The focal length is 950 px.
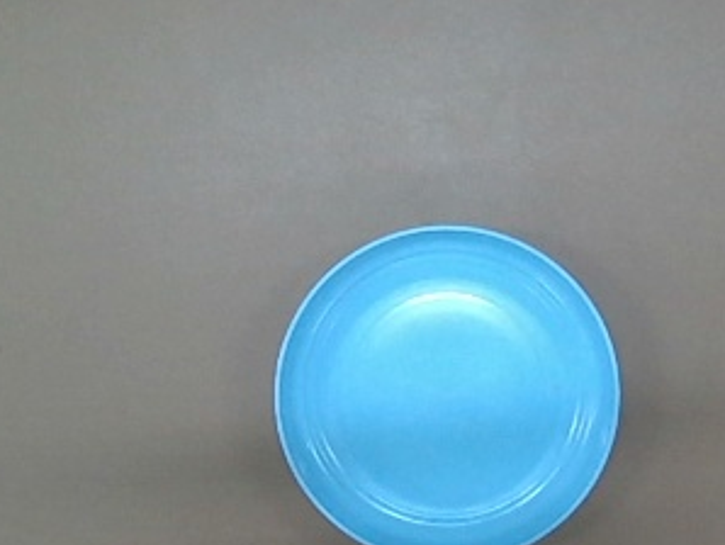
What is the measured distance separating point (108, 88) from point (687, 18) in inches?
13.21

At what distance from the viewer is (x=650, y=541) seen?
0.553 metres

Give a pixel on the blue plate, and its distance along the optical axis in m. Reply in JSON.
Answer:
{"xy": [448, 395], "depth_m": 0.555}

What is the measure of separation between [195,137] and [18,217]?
11.5 centimetres

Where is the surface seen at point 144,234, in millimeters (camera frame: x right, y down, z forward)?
(-126, -20, 570)

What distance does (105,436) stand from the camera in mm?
574

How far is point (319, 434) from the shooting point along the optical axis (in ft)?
1.823

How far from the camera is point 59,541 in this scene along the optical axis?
57.8 centimetres

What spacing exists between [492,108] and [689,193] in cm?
12.6

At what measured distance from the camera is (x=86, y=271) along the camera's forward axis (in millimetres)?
573

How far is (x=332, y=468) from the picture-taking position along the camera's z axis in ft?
1.823

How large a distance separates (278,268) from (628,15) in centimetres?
24.9

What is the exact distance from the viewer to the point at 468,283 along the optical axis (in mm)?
551

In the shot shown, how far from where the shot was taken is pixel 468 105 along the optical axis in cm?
55.6

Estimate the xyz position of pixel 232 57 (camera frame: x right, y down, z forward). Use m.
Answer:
(-0.073, -0.121, 0.565)
